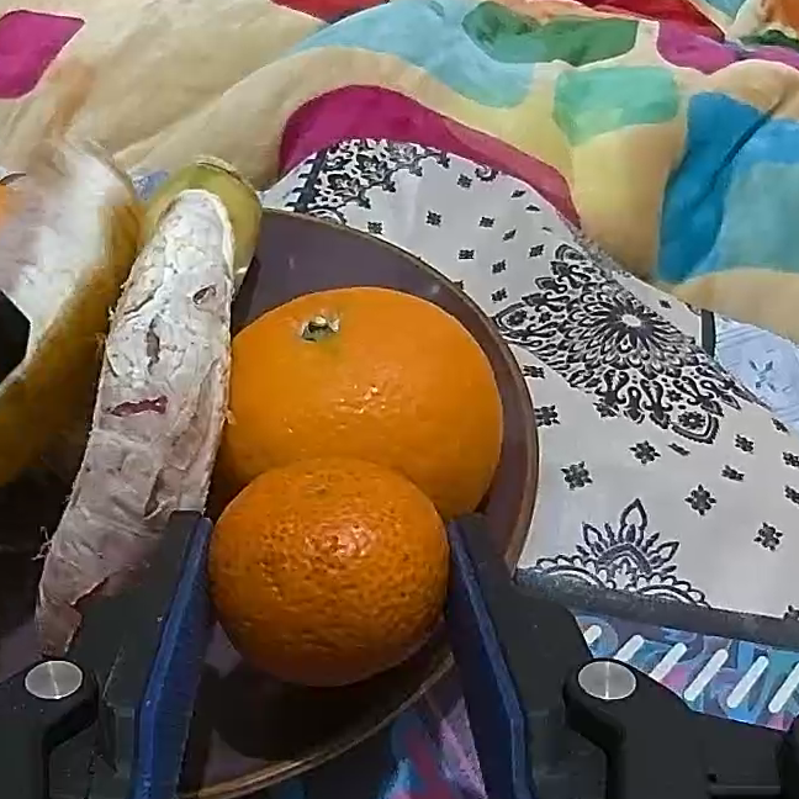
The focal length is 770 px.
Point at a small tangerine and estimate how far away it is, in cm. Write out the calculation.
Pixel: (329, 572)
Edge pixels: (208, 572), (449, 572)
Size in pixels = 449 - 208 = 241 px
Actual size ≈ 3.4 cm
Distance = focal length · actual size / size in pixels = 770 · 3.4 / 241 = 10.9 cm
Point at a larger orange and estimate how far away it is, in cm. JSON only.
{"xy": [361, 387], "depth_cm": 13.8}
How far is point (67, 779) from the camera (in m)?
0.065
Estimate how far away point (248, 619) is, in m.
0.102
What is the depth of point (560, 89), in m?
0.424
